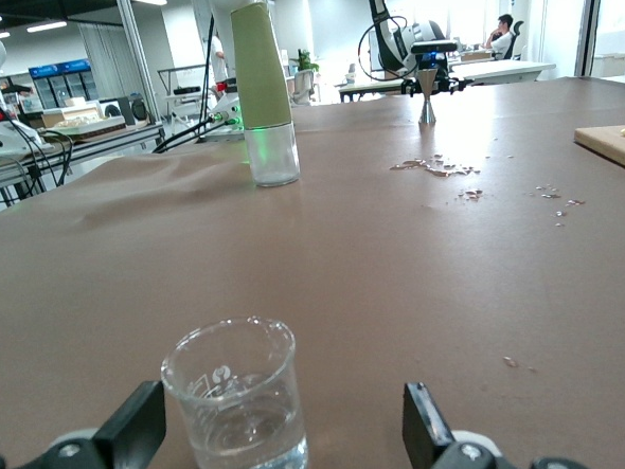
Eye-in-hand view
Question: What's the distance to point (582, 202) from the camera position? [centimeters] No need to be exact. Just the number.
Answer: 40

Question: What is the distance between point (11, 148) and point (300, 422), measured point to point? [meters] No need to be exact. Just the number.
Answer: 1.64

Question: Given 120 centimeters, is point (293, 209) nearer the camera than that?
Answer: yes

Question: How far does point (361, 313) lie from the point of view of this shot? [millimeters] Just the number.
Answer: 269

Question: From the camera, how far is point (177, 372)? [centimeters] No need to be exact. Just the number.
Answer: 15

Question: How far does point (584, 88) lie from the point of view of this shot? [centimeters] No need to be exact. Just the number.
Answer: 118

